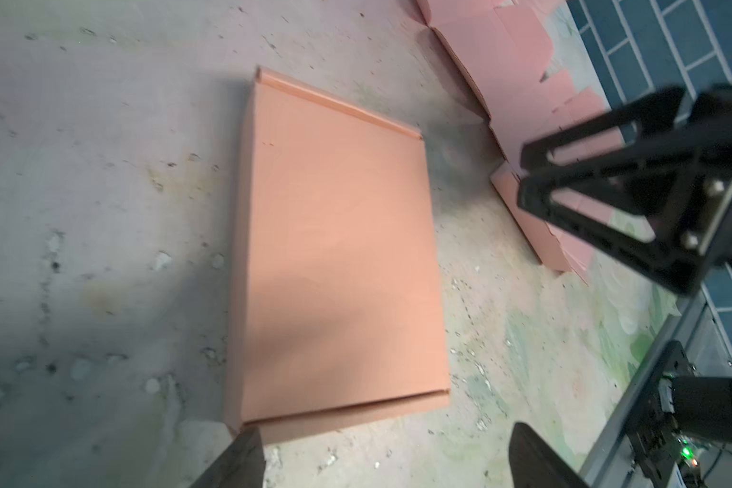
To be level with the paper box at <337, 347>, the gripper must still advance 5 centimeters.
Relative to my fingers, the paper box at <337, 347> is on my left.
